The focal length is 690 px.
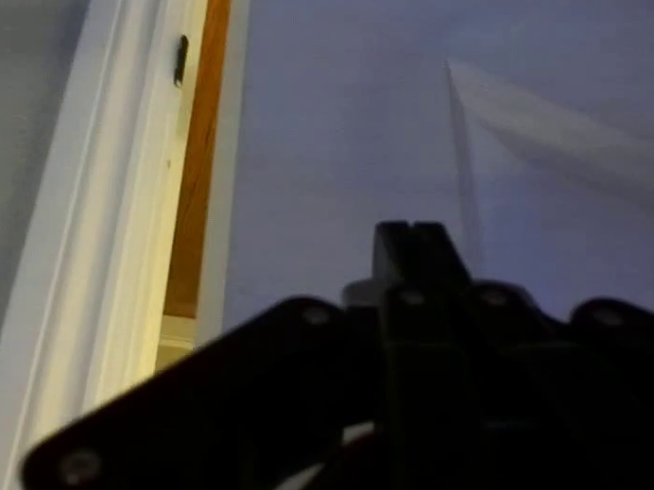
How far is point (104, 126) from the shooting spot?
0.420m

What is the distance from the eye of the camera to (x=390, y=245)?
0.155 m

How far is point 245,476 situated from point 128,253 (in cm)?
29.8

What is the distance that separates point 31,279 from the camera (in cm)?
36.3

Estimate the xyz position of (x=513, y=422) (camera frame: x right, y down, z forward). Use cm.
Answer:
(2.6, 2.5, 10.2)

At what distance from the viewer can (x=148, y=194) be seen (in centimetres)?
41.3

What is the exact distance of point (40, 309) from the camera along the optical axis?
1.173 feet

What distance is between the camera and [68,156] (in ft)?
1.321

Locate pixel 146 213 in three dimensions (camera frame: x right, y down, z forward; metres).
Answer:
(-0.108, -0.019, 0.406)

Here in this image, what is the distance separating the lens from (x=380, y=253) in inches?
6.18

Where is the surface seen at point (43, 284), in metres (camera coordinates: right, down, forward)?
(-0.151, 0.021, 0.364)

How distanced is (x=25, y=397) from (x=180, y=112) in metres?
0.207

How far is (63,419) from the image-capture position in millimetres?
339

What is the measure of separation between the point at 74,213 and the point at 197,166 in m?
0.096

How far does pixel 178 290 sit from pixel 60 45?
0.602ft

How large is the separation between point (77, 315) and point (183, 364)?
0.280 m

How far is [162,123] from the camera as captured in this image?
0.439 metres
